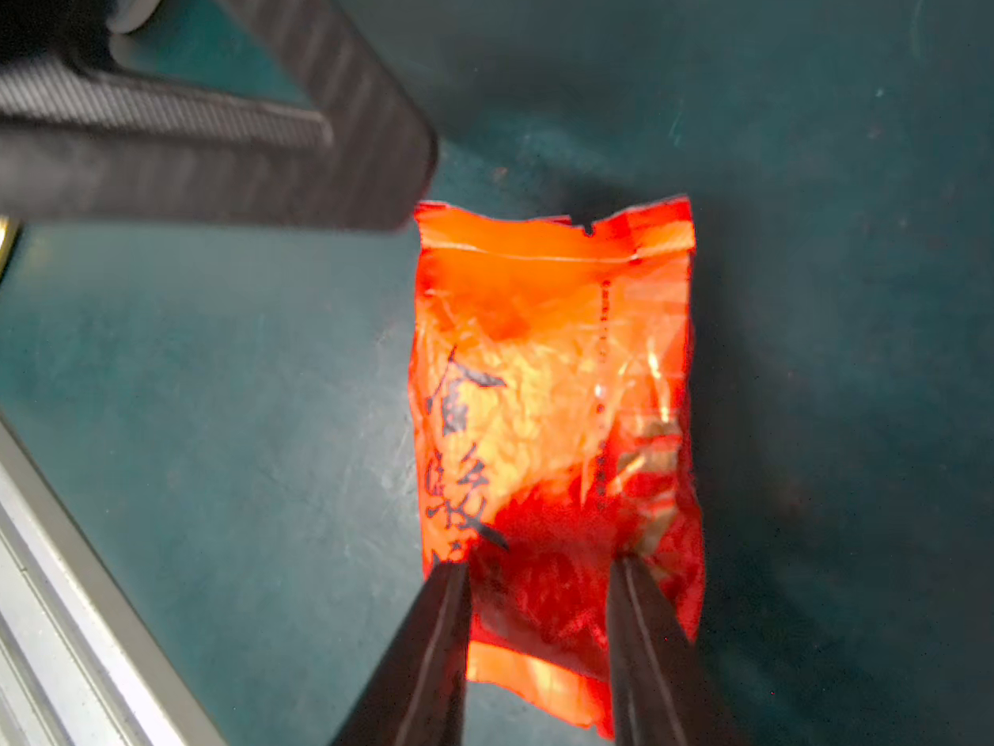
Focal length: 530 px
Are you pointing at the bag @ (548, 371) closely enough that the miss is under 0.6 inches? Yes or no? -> no
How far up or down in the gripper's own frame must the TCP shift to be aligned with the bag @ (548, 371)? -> 1.5 inches up
